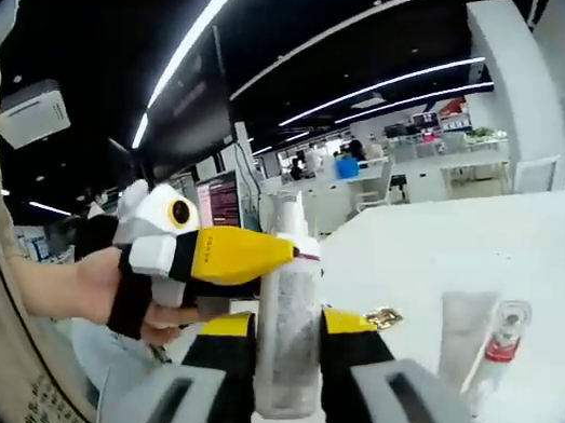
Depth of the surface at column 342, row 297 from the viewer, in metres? 0.511
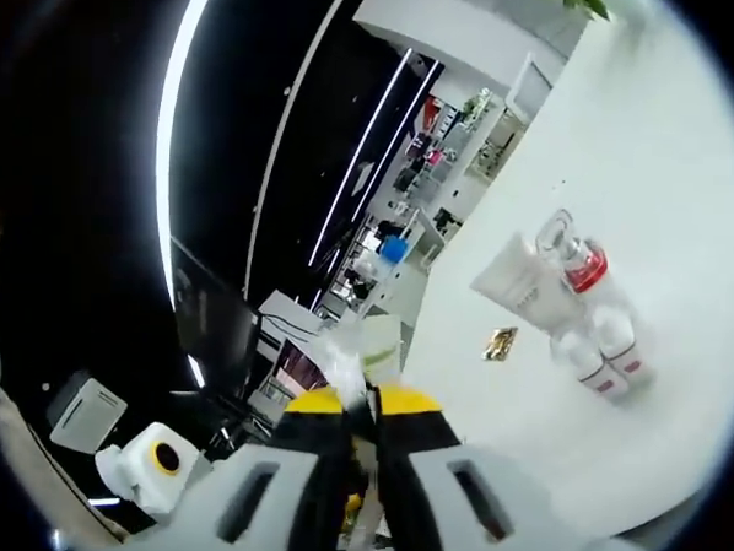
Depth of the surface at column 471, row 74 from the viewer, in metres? 1.910
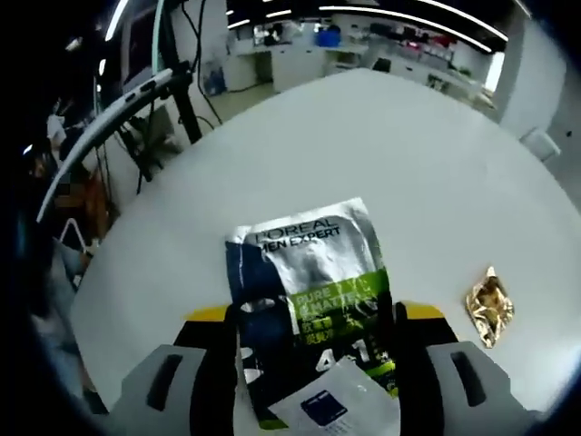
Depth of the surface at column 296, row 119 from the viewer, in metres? 0.273
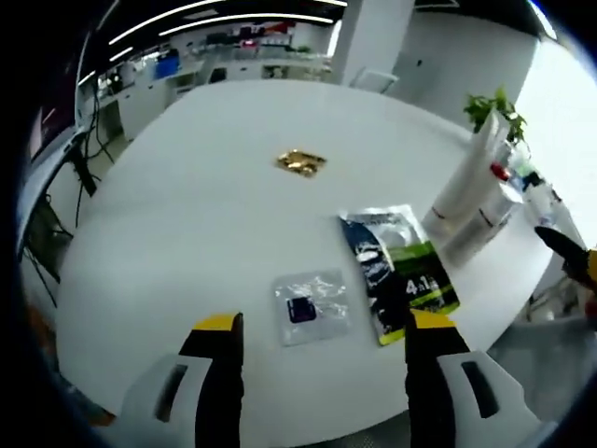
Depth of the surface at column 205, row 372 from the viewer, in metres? 0.053
